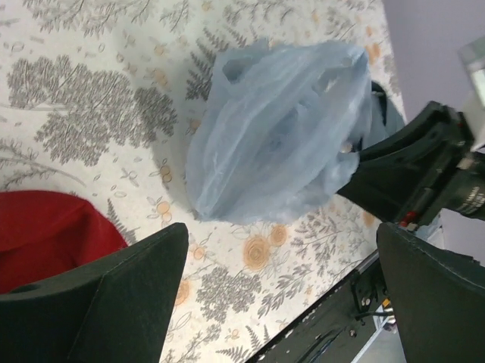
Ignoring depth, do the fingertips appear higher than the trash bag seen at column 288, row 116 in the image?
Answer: no
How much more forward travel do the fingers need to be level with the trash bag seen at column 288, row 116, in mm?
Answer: approx. 125 mm
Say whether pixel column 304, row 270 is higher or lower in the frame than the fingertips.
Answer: lower
